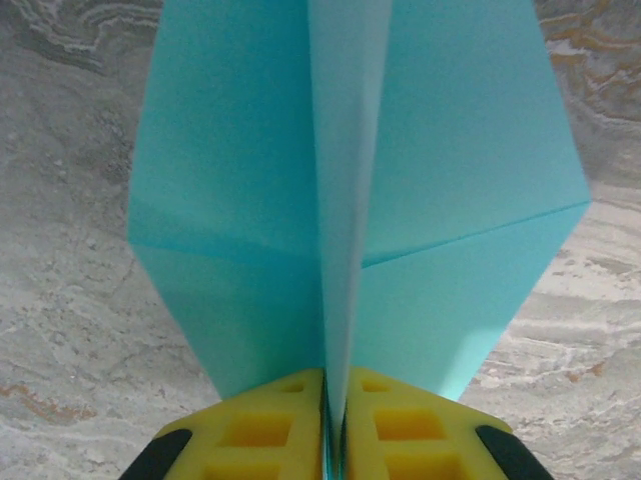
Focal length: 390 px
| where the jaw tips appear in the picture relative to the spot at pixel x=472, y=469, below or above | above |
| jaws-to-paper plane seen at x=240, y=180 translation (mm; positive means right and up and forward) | -20, 46, 15 |
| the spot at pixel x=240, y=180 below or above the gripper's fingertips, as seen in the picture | above |
